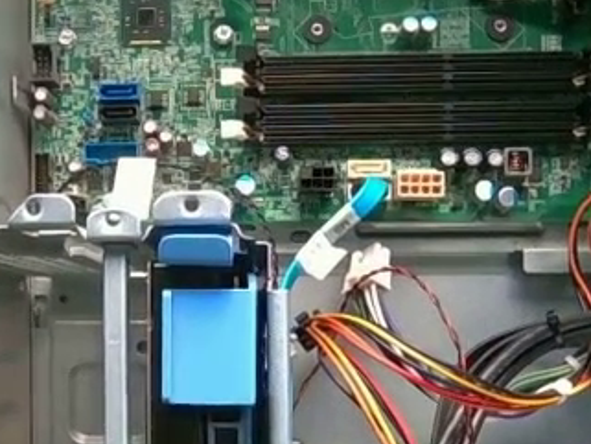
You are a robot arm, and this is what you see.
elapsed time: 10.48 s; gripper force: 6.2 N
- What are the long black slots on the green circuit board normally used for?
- They are normally used to hold a computer's memory modules.
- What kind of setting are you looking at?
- The inside of an open desktop computer case.
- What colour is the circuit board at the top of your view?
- The circuit board is green.
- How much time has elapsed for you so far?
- 10.48 s have elapsed so far.
- Estimate the camera's range to point (214, 146). (Unit: cm) Round it.
- 31cm
